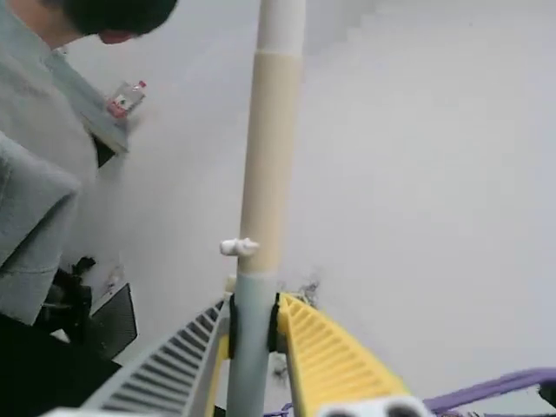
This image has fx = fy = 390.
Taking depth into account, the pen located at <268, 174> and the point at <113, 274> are 157 centimeters apart.
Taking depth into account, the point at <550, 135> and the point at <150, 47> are 152 centimeters apart.
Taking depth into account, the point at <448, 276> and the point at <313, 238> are 36 centimeters apart.
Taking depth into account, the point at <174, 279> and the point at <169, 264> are 9 centimeters apart.
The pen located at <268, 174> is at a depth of 12 centimeters.
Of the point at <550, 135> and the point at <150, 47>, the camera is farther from the point at <150, 47>.
